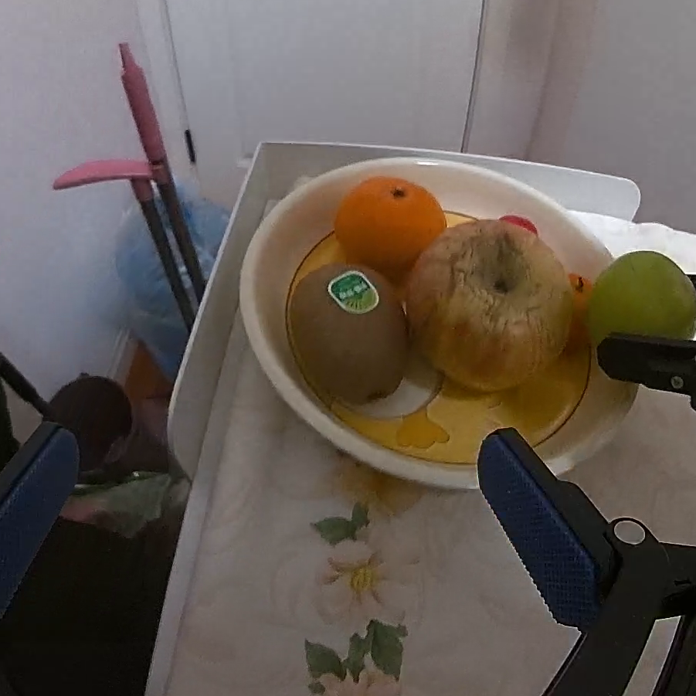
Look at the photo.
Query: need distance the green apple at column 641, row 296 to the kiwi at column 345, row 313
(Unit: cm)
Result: 11.9 centimeters.
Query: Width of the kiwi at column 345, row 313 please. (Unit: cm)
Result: 4.7 centimeters.
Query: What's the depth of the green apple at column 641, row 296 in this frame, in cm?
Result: 14.1 centimeters.
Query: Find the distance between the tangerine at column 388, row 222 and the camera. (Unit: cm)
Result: 21.7 centimeters.
